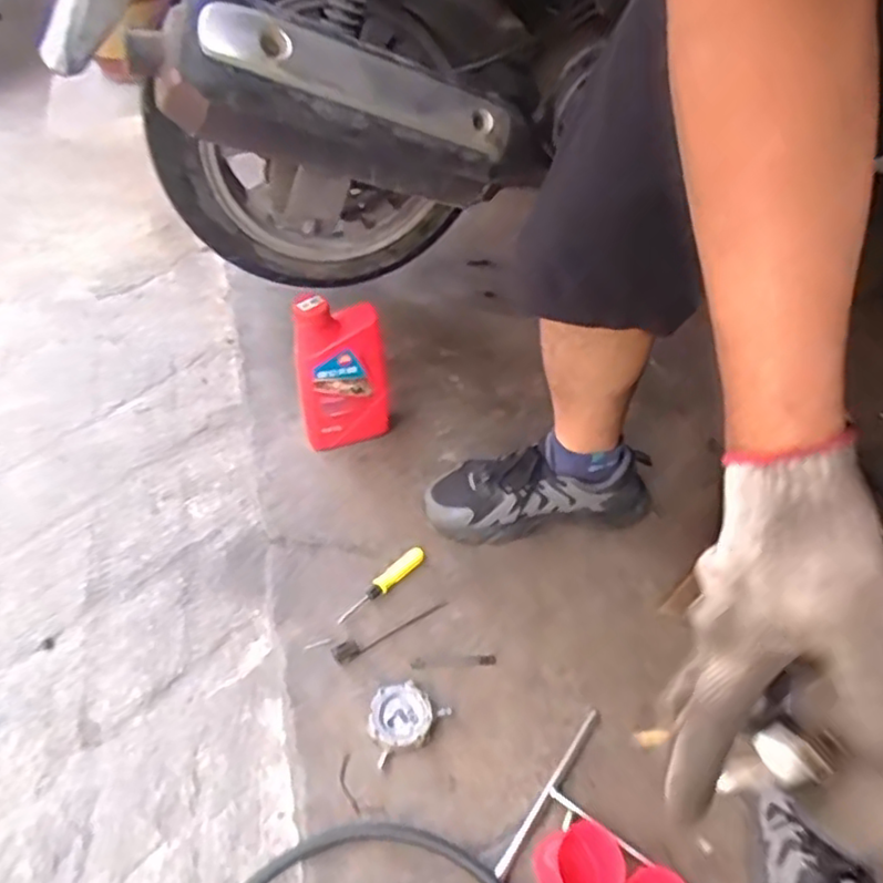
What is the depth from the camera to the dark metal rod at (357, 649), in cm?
82.6
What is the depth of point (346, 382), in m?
0.913
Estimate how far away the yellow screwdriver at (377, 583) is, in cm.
85.5
